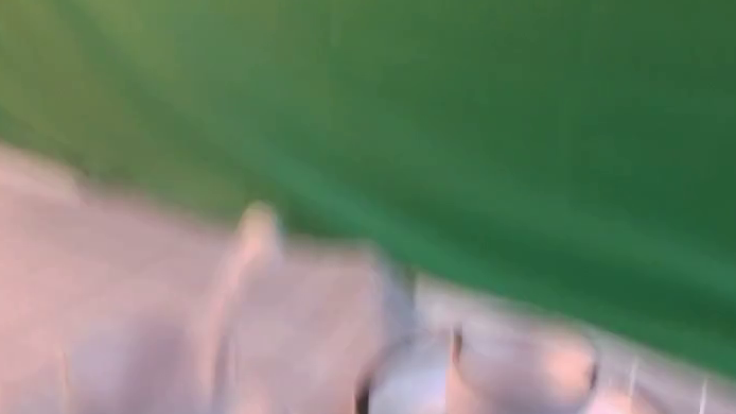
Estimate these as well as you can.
distance camera point x=350, y=261
Answer in a sentence. -> Its depth is about 65.6 centimetres.
distance camera point x=155, y=29
Answer in a sentence. -> Its depth is about 79.5 centimetres.
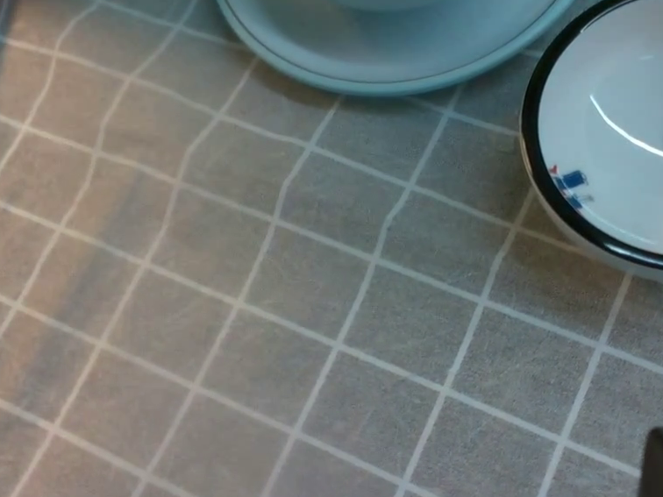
distance camera point x=1, y=86
Answer in a sentence. -> Its depth is about 41.9 centimetres.
distance camera point x=112, y=480
Answer in a sentence. -> Its depth is about 33.0 centimetres.
